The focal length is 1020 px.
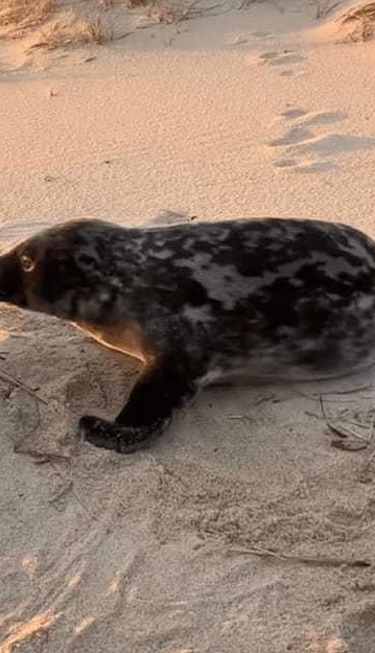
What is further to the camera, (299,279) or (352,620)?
(299,279)

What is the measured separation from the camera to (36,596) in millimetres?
2193

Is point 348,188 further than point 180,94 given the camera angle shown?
No

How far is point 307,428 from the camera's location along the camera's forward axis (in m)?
2.84

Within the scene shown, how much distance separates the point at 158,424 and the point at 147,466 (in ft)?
0.50

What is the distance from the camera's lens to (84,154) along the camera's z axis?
6097mm

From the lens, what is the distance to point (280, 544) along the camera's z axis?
7.65ft

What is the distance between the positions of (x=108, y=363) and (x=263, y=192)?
7.47 ft

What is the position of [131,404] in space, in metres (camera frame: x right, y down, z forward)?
(-0.15, 0.21, 2.77)

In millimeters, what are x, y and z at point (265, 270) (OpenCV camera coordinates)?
(237, -171, 3071)

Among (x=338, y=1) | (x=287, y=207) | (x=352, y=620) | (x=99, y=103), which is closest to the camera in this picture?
(x=352, y=620)

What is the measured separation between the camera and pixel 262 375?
304 cm

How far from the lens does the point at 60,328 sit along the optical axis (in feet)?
11.1

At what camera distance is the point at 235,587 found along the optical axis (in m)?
2.20

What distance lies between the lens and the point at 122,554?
7.57 ft

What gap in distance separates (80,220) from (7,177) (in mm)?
2647

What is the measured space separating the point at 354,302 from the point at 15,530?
1298 mm

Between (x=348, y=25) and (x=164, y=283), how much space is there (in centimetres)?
544

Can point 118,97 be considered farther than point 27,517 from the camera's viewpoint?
Yes

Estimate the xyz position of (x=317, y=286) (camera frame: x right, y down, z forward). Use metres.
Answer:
(0.39, -0.12, 3.10)

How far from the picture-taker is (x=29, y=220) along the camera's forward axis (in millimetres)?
4967

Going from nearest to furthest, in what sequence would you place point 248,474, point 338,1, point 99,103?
1. point 248,474
2. point 99,103
3. point 338,1

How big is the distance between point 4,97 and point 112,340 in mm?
4849
